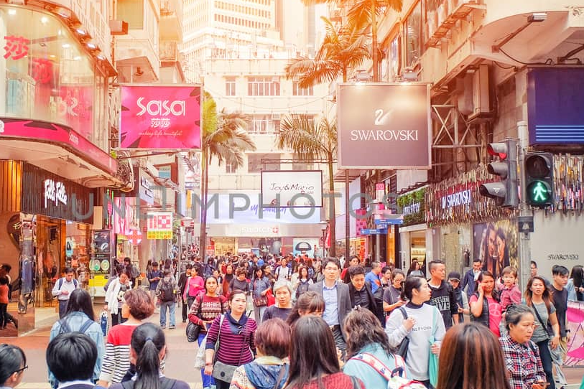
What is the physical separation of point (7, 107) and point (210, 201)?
2809cm

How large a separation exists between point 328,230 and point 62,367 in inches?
1366

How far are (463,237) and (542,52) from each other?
7284 millimetres

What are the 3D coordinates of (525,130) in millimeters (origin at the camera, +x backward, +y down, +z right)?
(-19236, -1655, 6058)

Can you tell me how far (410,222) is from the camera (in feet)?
102

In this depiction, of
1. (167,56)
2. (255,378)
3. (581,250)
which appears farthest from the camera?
(167,56)

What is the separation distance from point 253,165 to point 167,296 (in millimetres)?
50192

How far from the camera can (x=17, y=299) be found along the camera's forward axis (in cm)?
1878

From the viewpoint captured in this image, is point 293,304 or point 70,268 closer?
point 293,304

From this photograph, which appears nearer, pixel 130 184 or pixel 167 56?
pixel 130 184

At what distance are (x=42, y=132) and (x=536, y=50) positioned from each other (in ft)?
41.4

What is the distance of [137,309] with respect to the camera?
5.88 metres

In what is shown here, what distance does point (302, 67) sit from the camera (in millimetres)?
34601

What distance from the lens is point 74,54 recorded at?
20917 mm

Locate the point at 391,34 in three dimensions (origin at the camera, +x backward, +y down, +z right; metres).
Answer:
(-32.62, -7.20, 4.40)

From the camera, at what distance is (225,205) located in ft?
159

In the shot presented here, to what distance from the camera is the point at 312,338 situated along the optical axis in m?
3.53

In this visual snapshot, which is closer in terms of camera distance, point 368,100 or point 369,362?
point 369,362

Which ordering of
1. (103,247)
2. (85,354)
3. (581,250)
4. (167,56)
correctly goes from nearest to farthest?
(85,354), (581,250), (103,247), (167,56)

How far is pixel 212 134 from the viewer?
42420mm

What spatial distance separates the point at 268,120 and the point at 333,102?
28.8 metres

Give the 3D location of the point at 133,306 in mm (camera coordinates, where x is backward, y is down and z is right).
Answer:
(-5873, 934, -1329)

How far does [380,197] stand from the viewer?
37.4 m
